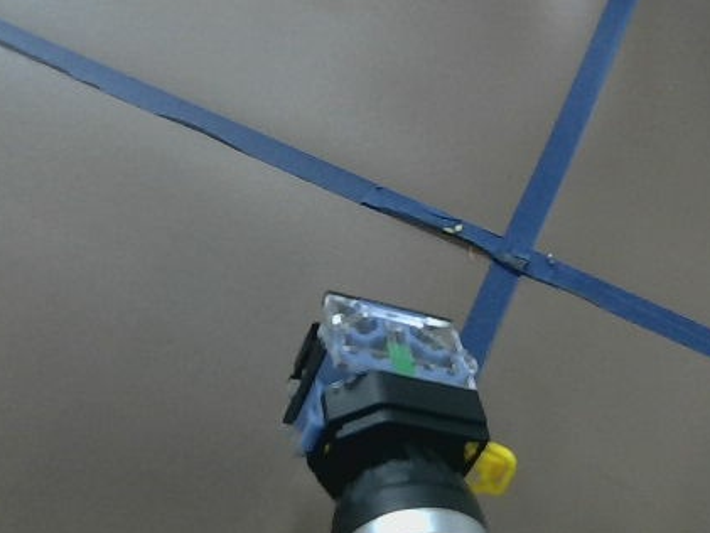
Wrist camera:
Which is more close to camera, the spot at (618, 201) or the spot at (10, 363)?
That would be the spot at (10, 363).
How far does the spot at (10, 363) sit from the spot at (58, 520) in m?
Looks like 0.045 m.
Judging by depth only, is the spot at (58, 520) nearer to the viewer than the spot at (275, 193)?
Yep
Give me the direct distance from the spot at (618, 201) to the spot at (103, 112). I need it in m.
Best guess: 0.171 m.
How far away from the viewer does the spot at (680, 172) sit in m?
Around 0.273 m.
